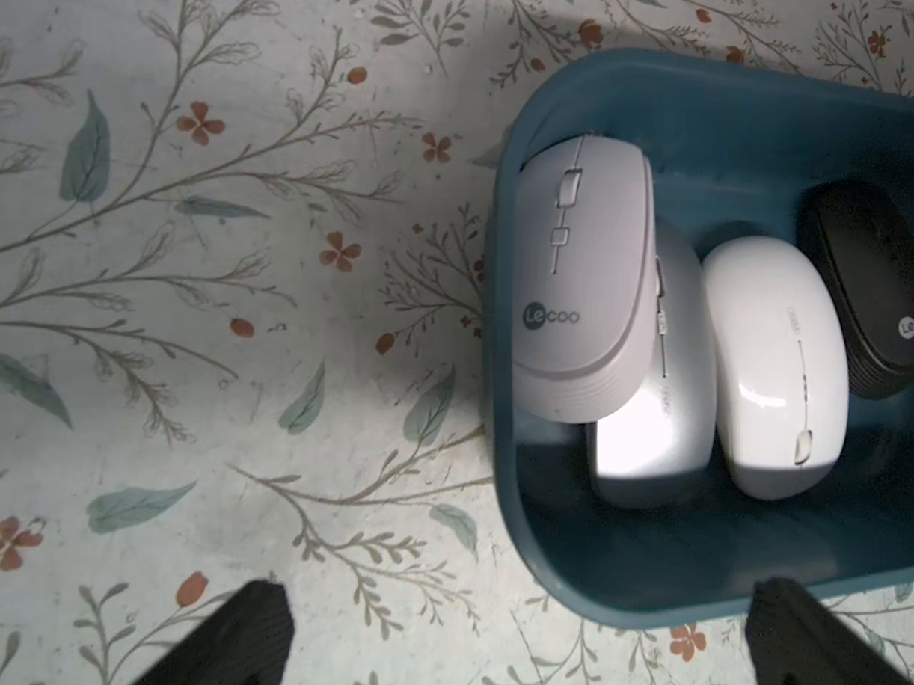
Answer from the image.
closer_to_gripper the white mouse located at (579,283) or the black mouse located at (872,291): The white mouse.
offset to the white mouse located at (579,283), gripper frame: 2.3 cm right, 2.3 cm up, 9.0 cm forward.
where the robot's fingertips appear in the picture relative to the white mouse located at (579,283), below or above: Below.
